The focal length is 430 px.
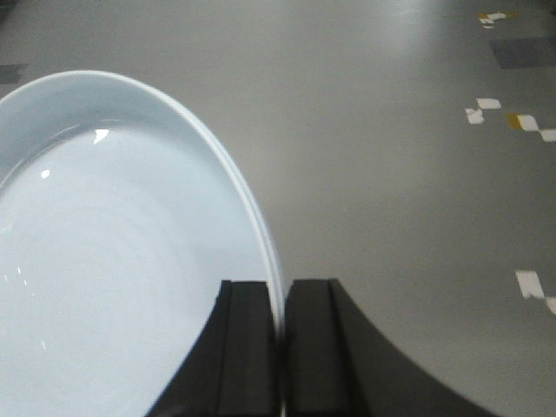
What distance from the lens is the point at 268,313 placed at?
10.0 cm

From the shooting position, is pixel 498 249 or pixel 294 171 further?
pixel 294 171

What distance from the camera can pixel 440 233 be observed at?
1.273 meters

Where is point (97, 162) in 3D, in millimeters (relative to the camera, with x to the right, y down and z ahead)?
(-71, -12, 171)

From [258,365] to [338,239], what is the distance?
3.907ft

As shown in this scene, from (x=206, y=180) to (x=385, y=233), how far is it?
46.88 inches

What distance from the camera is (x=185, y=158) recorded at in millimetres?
156

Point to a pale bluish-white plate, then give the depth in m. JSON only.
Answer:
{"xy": [113, 261], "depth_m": 0.167}

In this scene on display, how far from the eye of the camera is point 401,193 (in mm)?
1371

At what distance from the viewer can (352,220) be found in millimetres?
1314

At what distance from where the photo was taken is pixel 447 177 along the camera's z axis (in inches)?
54.20

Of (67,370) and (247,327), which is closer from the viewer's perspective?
(247,327)

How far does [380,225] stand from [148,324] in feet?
3.938

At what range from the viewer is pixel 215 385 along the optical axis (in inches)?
3.06

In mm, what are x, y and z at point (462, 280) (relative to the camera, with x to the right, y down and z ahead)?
(500, 233, 1170)

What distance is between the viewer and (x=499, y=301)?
3.423ft

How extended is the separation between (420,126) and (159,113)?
149.7 centimetres

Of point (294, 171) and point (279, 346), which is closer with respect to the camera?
point (279, 346)
